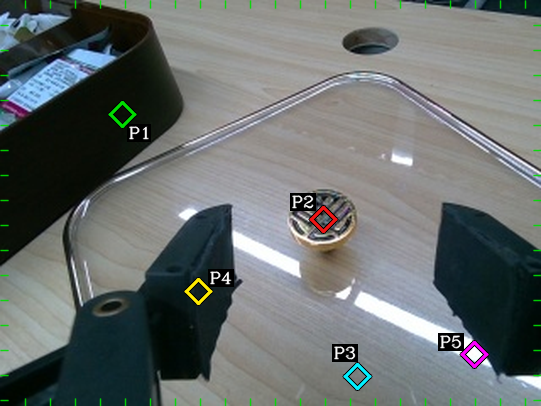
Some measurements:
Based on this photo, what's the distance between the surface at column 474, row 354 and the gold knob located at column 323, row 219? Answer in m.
Around 0.088 metres, point to point.

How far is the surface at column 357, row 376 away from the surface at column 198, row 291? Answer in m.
~0.113 metres

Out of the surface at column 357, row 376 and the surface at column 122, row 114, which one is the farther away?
The surface at column 122, row 114 is deeper.

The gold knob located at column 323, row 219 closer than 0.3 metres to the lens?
yes

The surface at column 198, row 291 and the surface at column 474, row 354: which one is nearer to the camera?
Closer: the surface at column 198, row 291

